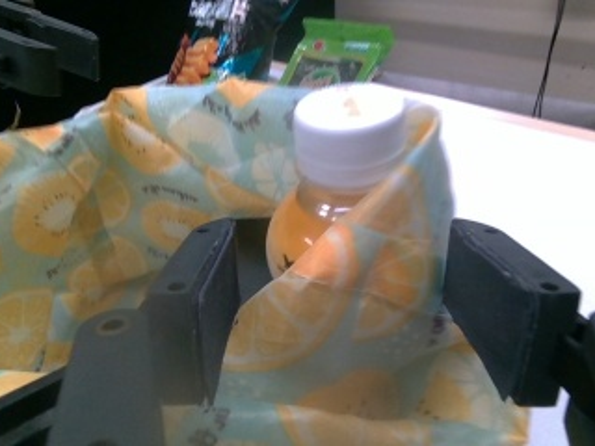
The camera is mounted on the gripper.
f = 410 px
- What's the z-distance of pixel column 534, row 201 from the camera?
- Looks like 0.32 m.
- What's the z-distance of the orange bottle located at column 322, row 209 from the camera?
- Looks like 0.09 m.
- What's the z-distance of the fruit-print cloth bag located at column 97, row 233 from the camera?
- Looks like 0.24 m.
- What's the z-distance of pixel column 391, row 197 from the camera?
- Looks like 0.08 m.
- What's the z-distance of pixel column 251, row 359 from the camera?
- Looks like 0.09 m.
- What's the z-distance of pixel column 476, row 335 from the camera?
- Looks like 0.08 m.
